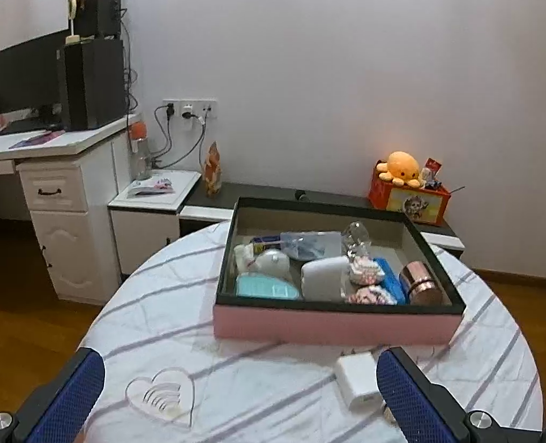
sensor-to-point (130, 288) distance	0.377 metres
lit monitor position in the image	not in frame
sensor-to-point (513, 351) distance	0.324 metres
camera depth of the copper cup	0.375 metres
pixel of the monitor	(28, 81)
